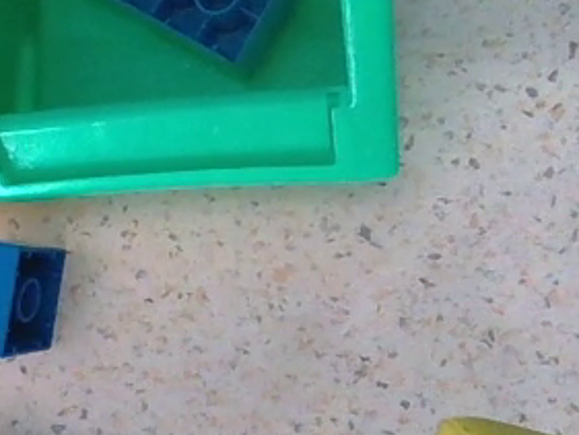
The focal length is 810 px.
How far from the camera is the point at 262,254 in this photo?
0.782 feet

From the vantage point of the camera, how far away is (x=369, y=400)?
231 millimetres

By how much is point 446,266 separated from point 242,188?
0.201 feet

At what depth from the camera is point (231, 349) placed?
9.38 inches

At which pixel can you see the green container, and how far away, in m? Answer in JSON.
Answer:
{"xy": [182, 153], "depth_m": 0.204}

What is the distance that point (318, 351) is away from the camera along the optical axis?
23.5cm

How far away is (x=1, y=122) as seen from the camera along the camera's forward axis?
0.203 metres

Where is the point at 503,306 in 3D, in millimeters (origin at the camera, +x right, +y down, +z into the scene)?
(56, 23, 228)

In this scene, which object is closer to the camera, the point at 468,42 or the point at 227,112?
the point at 227,112

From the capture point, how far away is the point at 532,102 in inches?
9.05

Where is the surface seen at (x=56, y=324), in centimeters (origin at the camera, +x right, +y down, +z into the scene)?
(-7.3, 3.4, 24.7)

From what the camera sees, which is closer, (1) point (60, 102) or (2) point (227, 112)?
(2) point (227, 112)

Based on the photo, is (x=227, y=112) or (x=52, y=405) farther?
(x=52, y=405)

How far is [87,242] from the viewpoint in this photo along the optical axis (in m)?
0.247

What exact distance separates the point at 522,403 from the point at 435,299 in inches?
1.32

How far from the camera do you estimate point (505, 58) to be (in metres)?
0.232

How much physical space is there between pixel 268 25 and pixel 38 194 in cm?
7.9

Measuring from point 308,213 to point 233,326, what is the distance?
3.9 centimetres
